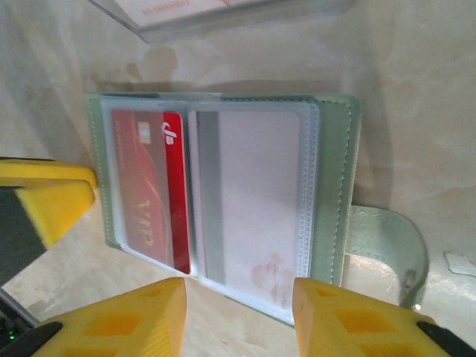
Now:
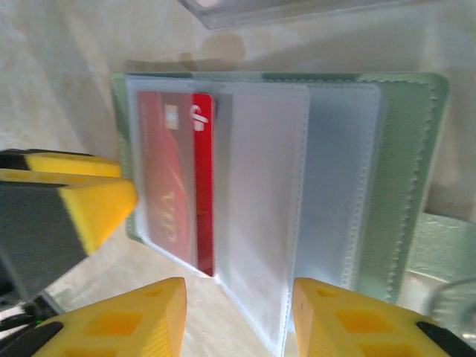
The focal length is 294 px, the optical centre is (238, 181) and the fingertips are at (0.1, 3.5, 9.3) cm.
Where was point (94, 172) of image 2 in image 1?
[55, 175]
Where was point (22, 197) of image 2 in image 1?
out of view
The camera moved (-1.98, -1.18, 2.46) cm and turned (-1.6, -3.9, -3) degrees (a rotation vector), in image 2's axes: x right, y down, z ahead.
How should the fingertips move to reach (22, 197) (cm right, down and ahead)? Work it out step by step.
Same point in image 1: out of view, so can't triangulate
Estimated depth ~ 12.1 cm
Right of the camera = (x - centre x) * depth / focal length = (22 - 238) * 12.1 / 294 = -8.9 cm
Down from the camera = (y - centre y) * depth / focal length = (197 - 181) * 12.1 / 294 = 0.7 cm
Offset = (right, down, depth) - fingertips = (-8.9, 0.7, 12.1) - (0.1, 3.5, 9.3) = (-9.0, -2.8, 2.8) cm
Would closing now pinch that exact spot? no
